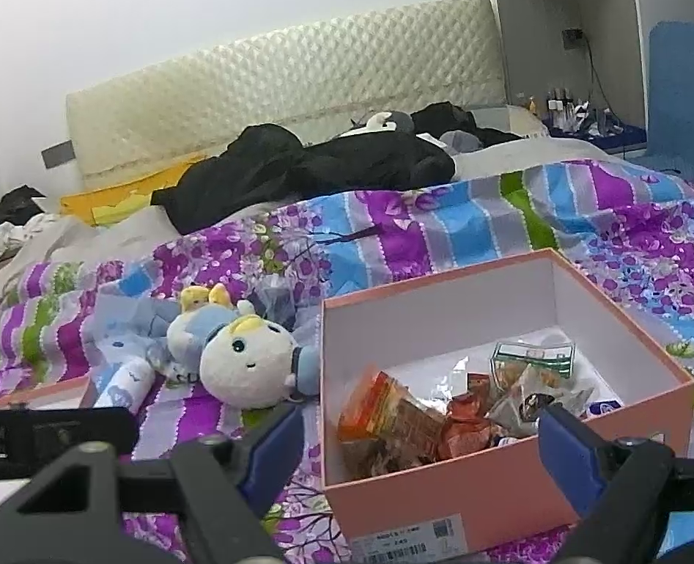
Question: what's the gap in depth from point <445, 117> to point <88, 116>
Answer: 0.27 m farther.

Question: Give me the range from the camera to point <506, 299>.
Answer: Close to 0.69 m.

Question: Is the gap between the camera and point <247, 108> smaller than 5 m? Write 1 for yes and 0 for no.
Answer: 1

